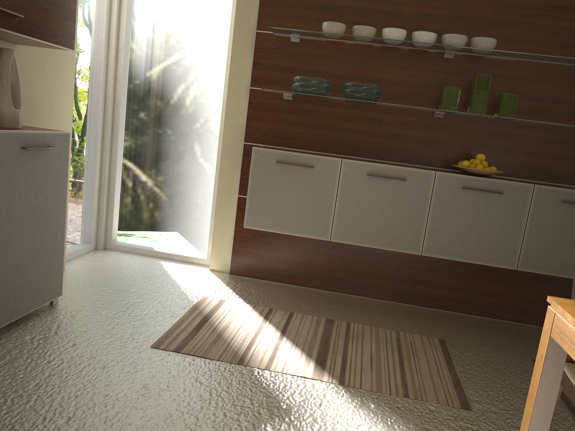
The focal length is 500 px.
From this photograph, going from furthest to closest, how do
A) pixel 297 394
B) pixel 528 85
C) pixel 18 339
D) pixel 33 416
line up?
1. pixel 528 85
2. pixel 18 339
3. pixel 297 394
4. pixel 33 416

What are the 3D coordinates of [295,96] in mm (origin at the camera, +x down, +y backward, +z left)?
(-871, -3637, -59)

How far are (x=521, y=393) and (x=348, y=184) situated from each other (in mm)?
1582

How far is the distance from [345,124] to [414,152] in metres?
0.54

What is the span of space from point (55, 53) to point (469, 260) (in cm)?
296

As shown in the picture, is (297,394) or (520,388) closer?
(297,394)

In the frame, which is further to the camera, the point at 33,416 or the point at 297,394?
the point at 297,394

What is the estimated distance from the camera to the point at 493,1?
335 centimetres

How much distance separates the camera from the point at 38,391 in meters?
2.05

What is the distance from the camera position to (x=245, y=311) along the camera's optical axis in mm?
3209

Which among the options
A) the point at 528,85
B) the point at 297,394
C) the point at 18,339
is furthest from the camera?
the point at 528,85

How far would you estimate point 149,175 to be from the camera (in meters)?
4.07

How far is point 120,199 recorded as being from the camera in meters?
4.14

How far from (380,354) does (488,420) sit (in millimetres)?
690

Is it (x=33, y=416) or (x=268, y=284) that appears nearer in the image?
(x=33, y=416)

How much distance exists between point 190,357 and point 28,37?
1.74m

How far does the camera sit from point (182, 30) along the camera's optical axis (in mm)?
3848

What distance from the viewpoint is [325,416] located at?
2.14m

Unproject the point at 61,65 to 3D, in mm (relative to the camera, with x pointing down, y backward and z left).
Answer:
(-955, -3179, 1443)

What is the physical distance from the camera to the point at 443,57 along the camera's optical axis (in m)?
3.45

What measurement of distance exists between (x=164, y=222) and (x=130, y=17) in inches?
64.4

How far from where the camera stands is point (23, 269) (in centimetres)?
257

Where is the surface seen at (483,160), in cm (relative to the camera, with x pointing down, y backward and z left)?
(-37, -331, -130)
